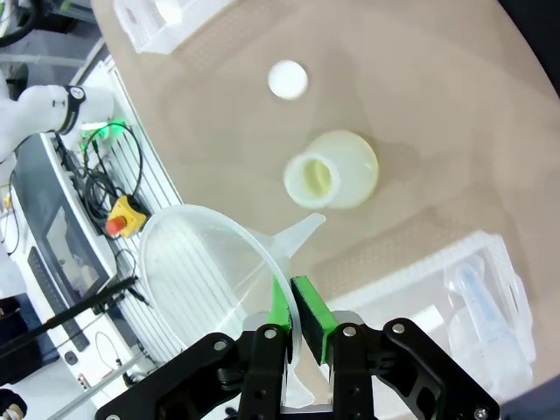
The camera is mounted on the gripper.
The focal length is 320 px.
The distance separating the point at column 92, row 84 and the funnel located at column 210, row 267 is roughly 82.6 cm.
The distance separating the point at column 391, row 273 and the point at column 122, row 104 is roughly 73.3 cm.
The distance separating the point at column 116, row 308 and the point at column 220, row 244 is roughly 88.8 cm.
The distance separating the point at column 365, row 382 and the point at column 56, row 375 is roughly 181.6 cm.
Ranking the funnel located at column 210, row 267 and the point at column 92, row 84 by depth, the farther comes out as the point at column 92, row 84.
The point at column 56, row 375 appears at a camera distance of 119.1 cm.
